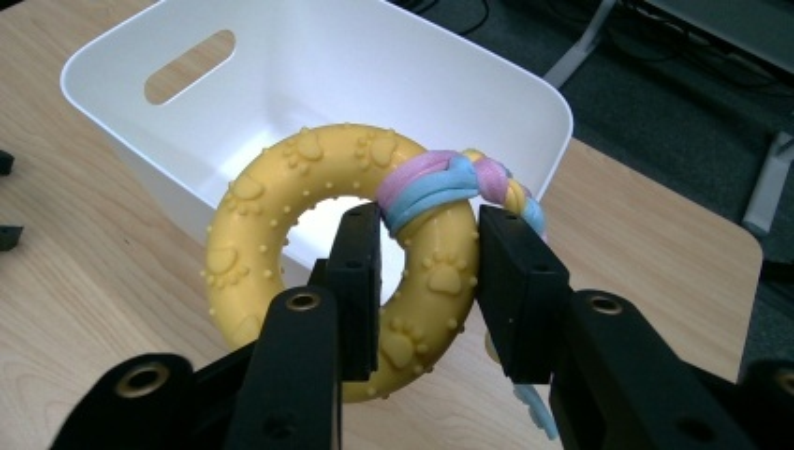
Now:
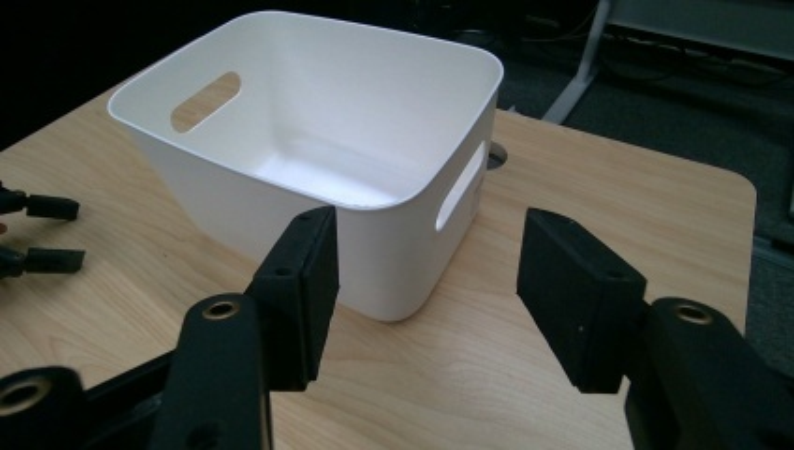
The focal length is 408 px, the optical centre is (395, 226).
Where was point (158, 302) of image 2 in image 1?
[117, 303]
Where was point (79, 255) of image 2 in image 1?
[15, 232]
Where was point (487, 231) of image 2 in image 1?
hidden
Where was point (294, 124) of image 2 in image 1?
[292, 95]
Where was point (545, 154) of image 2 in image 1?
[565, 177]
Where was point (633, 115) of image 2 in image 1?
[625, 96]
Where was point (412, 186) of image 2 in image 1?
hidden
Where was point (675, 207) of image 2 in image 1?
[685, 262]
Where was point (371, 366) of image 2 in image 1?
[362, 411]
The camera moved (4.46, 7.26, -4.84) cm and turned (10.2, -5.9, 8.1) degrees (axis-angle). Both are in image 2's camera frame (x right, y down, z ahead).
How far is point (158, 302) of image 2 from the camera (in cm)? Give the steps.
In image 1: (117, 303)
Lens distortion: small
With the camera's turn undone = (117, 303) rotated by (-10.2, 5.9, -8.1) degrees = (179, 410)
Disparity in y = 410 - 302 = 108 px
Pixels from centre = 410 - 226 = 184 px
Depth = (focal length × move down - pixels from centre × move ahead) / disparity = (408 × 7.26 - 184 × (-4.84)) / 108 = (2962.08 - (-890.56)) / 108 = 3852.64 / 108 = 35.7 cm
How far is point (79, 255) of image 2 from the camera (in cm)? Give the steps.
In image 1: (15, 232)
Lens distortion: small
With the camera's turn undone = (15, 232) rotated by (-10.2, 5.9, -8.1) degrees = (87, 350)
Disparity in y = 350 - 255 = 95 px
Pixels from centre = 350 - 226 = 124 px
Depth = (focal length × move down - pixels from centre × move ahead) / disparity = (408 × 7.26 - 124 × (-4.84)) / 95 = (2962.08 - (-600.16)) / 95 = 3562.24 / 95 = 37.5 cm
